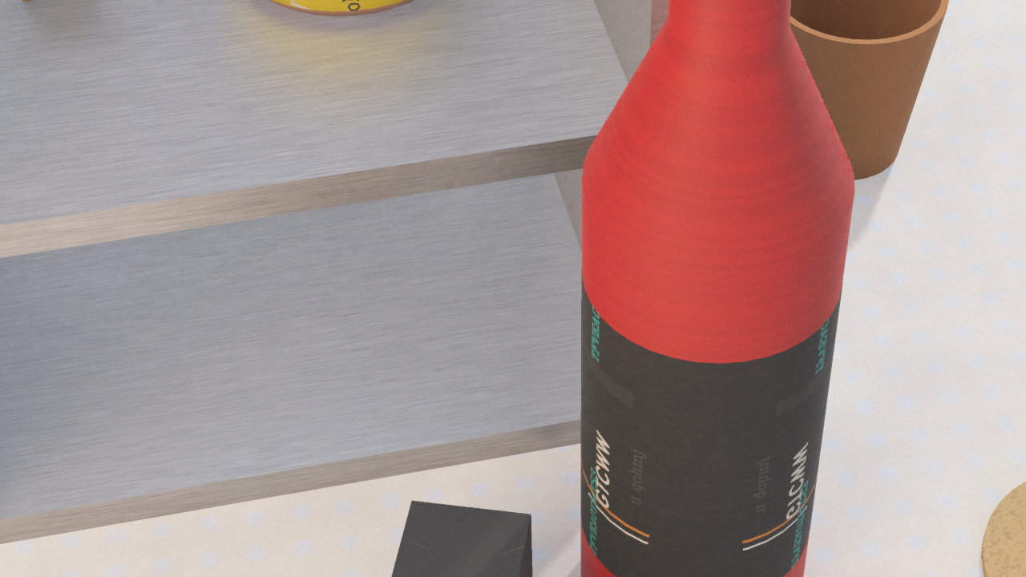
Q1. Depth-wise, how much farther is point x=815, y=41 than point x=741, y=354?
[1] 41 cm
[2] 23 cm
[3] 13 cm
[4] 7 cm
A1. 2

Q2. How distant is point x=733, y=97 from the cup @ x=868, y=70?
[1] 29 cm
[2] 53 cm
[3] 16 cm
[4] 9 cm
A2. 1

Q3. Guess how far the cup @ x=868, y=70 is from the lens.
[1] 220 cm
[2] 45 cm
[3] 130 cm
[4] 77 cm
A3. 4

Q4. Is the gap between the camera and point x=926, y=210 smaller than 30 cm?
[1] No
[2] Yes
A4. 1

